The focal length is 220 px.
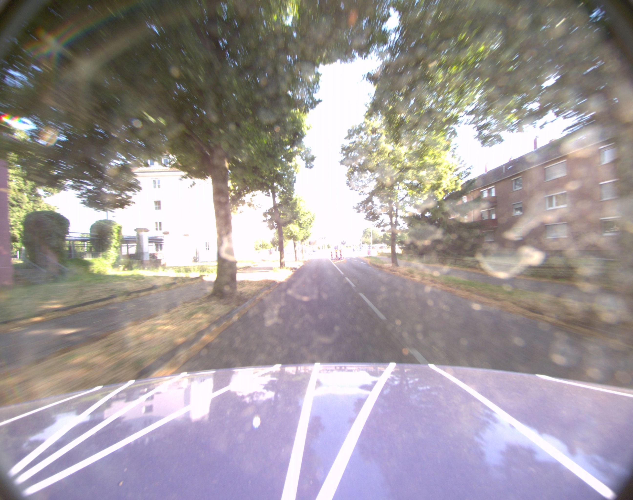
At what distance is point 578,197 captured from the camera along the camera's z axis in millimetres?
18764

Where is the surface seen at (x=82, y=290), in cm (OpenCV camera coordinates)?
(-1018, 163, 963)

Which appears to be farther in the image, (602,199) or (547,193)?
(547,193)

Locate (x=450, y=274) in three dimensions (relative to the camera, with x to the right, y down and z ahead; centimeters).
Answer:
(762, 128, 1271)

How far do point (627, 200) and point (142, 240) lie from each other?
25622 millimetres

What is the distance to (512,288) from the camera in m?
8.12

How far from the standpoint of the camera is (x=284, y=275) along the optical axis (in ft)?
46.4

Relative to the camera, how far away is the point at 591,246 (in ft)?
58.9

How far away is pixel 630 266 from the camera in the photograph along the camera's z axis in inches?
148

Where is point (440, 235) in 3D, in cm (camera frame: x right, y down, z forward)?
(1394, -193, 2523)

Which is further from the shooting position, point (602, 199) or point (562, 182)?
point (562, 182)

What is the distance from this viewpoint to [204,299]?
7368mm

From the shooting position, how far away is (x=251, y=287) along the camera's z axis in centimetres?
978

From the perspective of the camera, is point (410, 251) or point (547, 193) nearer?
point (547, 193)

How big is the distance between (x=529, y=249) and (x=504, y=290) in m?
22.1

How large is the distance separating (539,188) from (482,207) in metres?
4.96

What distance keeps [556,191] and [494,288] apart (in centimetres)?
2086

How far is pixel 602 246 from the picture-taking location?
56.8ft

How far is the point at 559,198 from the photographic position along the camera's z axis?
2285 centimetres

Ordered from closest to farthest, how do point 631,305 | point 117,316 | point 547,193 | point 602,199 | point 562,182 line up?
point 631,305, point 117,316, point 602,199, point 562,182, point 547,193

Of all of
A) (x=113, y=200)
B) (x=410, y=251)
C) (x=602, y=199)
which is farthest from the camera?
(x=410, y=251)

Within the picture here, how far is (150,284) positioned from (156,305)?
213 inches

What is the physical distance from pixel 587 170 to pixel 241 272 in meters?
28.8
